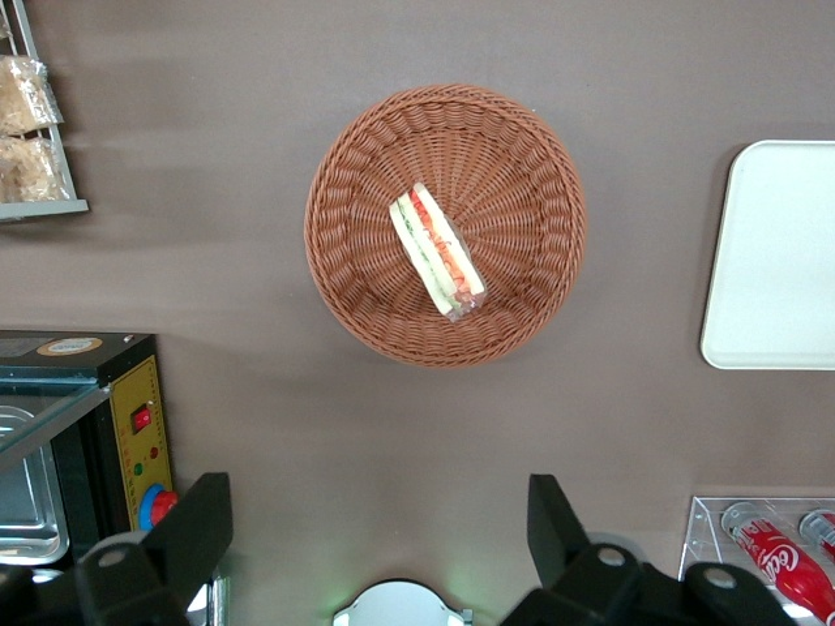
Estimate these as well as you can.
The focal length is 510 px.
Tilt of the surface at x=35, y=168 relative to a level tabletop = 15 deg
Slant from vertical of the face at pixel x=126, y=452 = 3 deg
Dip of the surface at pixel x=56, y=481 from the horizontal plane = 17 deg
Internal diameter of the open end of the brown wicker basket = 27.4 centimetres
